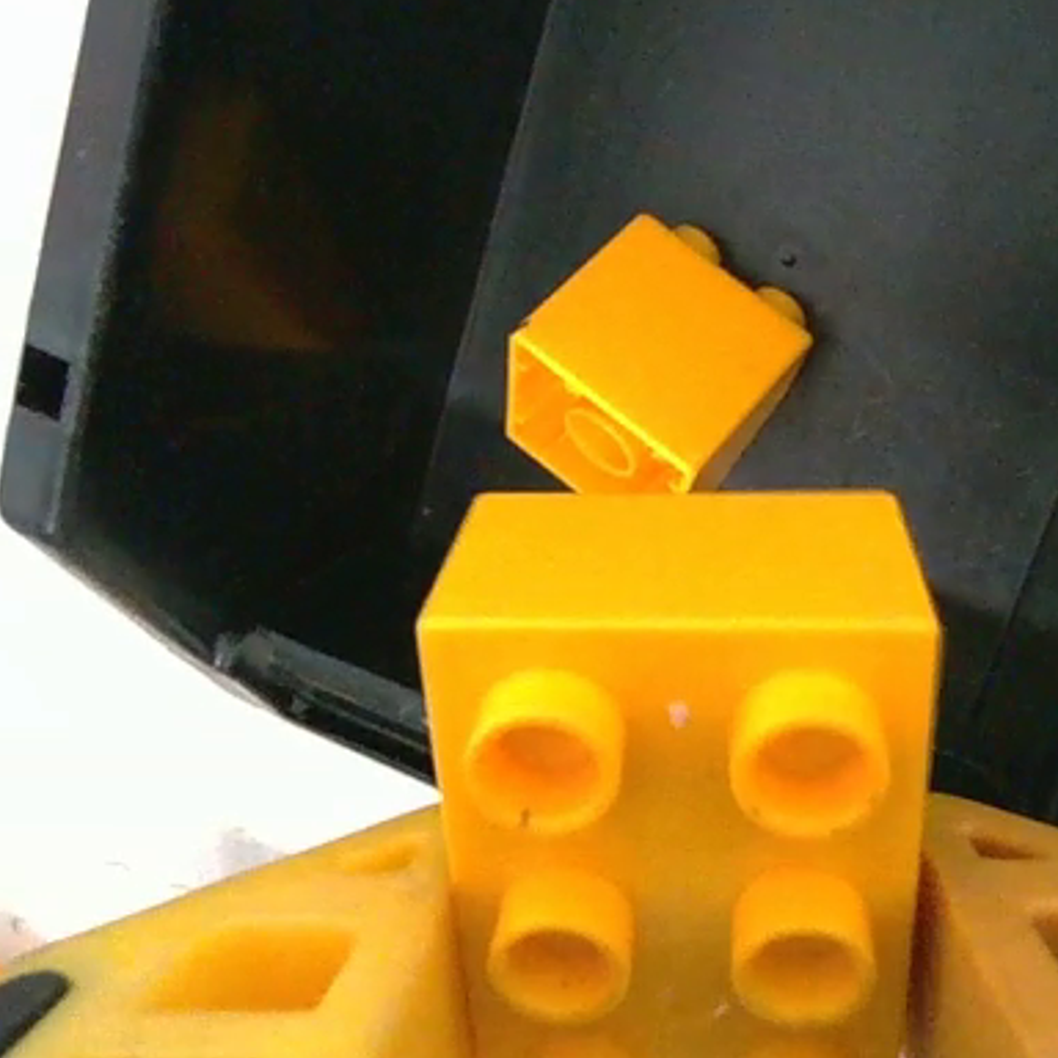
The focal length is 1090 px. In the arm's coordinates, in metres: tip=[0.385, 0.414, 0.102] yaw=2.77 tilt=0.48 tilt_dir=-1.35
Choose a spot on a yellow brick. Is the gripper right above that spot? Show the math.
Yellow brick: at (681, 725)
Spot straight below the gripper: (690, 858)
Gap right in the image ≈ 0.007 m
Gap up in the image ≈ 0.020 m
Image right, in the arm's axes = (cos(yaw), sin(yaw)) = (cos(2.77), sin(2.77)) = (-0.932, 0.363)
Image up, in the arm's axes = (-sin(yaw), cos(yaw)) = (-0.363, -0.932)
Move = gap right · image right + gap up · image up = 0.007 · (-0.932, 0.363) + 0.020 · (-0.363, -0.932) = (-0.014, -0.016) m
Goal = tip + move = (0.385, 0.414) + (-0.014, -0.016) = (0.371, 0.398) m
Distance to move = √((-0.014)² + (-0.016)²) = 0.021 m
Lined up (within 0.02 m)? 0.021 ≥ 0.02, so no
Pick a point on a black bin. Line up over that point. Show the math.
Black bin: at (990, 199)
Spot straight below the gripper: (690, 858)
Gap right in the image ≈ 0.024 m
Gap up in the image ≈ 0.066 m
Image right, in the arm's axes = (cos(yaw), sin(yaw)) = (cos(2.77), sin(2.77)) = (-0.932, 0.363)
Image up, in the arm's axes = (-sin(yaw), cos(yaw)) = (-0.363, -0.932)
Move = gap right · image right + gap up · image up = 0.024 · (-0.932, 0.363) + 0.066 · (-0.363, -0.932) = (-0.046, -0.053) m
Goal = tip + move = (0.385, 0.414) + (-0.046, -0.053) = (0.339, 0.361) m
Distance to move = √((-0.046)² + (-0.053)²) = 0.070 m
Lined up before moving (within 0.02 m)? 0.070 ≥ 0.02, so no
